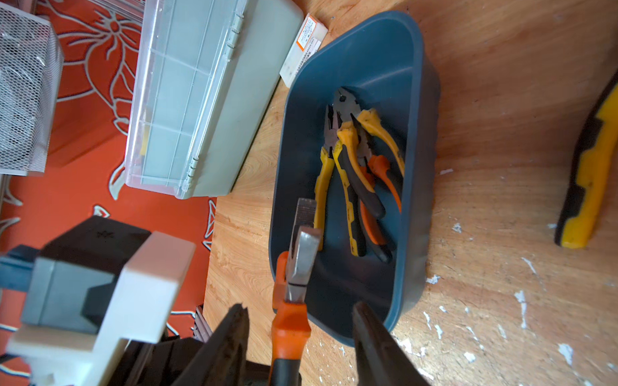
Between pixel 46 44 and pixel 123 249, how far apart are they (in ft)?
1.851

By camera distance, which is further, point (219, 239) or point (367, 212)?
point (219, 239)

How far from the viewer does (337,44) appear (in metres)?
0.220

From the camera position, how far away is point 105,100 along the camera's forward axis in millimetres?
516

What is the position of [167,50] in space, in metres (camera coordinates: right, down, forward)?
(-0.206, -0.194, 0.314)

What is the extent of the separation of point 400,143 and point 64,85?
0.705m

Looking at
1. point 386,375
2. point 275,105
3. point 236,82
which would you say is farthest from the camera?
point 275,105

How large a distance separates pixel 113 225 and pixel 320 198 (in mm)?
217

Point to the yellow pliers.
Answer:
(586, 185)

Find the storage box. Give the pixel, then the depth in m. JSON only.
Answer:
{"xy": [416, 94], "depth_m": 0.152}

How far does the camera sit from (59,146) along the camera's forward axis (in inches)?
18.57

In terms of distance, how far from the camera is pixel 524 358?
0.493 feet

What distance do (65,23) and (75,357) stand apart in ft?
2.375

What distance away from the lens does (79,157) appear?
49.3 cm

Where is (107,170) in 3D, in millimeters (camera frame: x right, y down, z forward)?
(-493, -52, 526)

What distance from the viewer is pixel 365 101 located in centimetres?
26.5

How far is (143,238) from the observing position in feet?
0.340

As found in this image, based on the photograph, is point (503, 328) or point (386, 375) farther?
point (503, 328)

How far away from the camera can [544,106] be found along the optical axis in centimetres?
15.3
